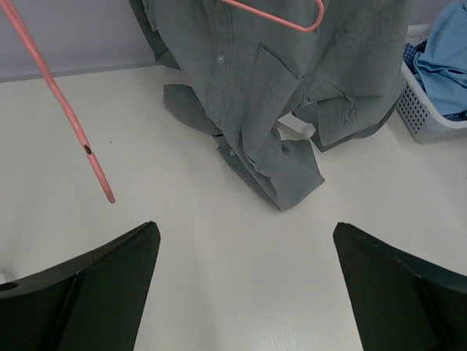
Question: Is the cloth near (255, 70) less than 16 cm away from the gripper tips or not?
a. Yes
b. No
Answer: b

